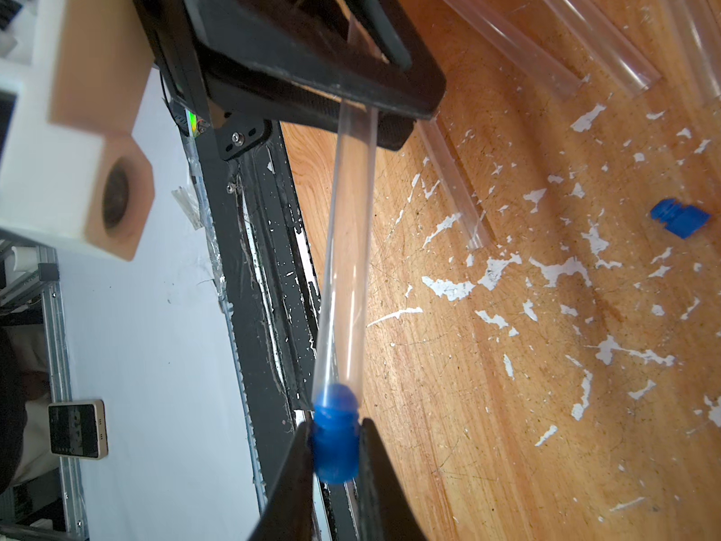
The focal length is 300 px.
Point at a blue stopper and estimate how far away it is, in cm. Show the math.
Location: (334, 444)
Opposite edges: (312, 434), (359, 434)
Size in pixels = 359 - 312 = 47 px
True size ≈ 1.3 cm
Distance from the camera = focal length · true size / size in pixels = 300 · 1.3 / 47 = 8.3 cm
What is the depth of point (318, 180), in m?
0.296
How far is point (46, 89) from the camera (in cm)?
6.0
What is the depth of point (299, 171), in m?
0.306
